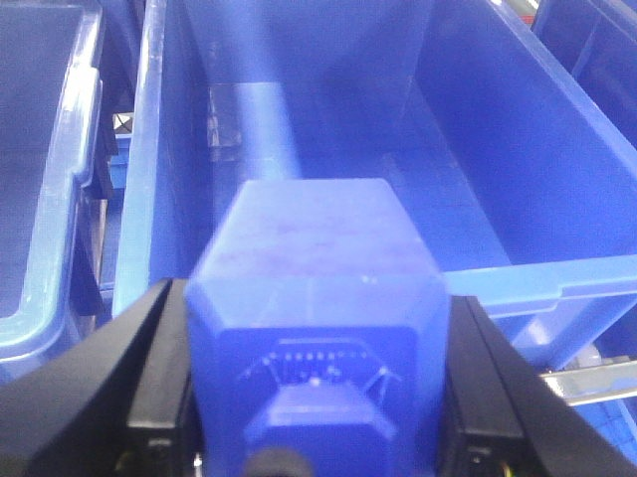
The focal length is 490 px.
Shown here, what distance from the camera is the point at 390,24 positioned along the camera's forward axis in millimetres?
634

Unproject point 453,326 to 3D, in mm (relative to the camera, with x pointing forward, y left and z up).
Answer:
(96, -28, -21)

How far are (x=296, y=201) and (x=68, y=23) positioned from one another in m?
0.455

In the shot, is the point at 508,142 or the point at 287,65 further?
the point at 287,65

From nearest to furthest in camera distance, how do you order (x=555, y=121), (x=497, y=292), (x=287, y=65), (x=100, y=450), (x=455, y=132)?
1. (x=100, y=450)
2. (x=497, y=292)
3. (x=555, y=121)
4. (x=455, y=132)
5. (x=287, y=65)

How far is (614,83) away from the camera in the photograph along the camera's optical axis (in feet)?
1.713

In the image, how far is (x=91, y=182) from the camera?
33.3cm

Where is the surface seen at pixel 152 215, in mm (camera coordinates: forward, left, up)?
(291, 91, 1)

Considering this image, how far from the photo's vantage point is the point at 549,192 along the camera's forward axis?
42.3 centimetres

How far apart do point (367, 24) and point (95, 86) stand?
1.233ft

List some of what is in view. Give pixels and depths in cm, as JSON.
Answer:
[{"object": "large blue bin", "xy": [556, 284], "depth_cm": 27.8}]

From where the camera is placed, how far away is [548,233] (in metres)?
0.429

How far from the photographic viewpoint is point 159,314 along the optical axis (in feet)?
0.339

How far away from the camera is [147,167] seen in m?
0.315

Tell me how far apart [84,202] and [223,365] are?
29.1cm

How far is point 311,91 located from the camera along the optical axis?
664 mm

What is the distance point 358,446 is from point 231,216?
0.049 m

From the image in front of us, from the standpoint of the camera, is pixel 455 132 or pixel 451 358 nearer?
pixel 451 358
